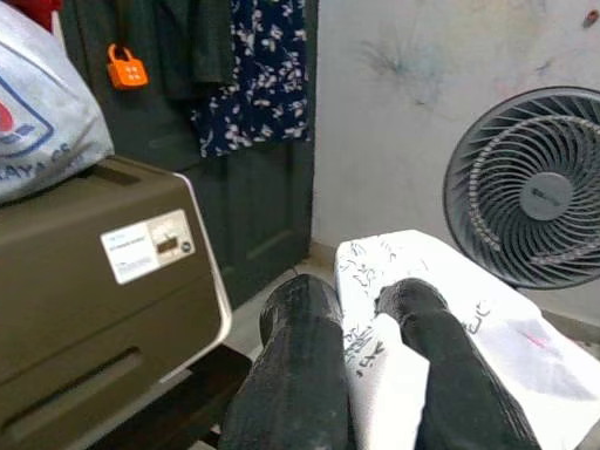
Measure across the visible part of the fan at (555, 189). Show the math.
Actual size ≈ 26.8 cm
Edges: (555, 87), (555, 287)
Apparent size = 287 − 87 = 200 px
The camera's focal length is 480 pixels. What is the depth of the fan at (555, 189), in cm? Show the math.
Depth = focal length × actual size ÷ apparent size = 480 × 26.8 ÷ 200 = 64.3 cm
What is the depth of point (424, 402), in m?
0.063
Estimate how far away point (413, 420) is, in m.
0.062
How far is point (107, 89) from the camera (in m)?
0.954
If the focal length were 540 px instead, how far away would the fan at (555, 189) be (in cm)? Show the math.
Depth = focal length × actual size ÷ apparent size = 540 × 26.8 ÷ 200 = 72.4 cm
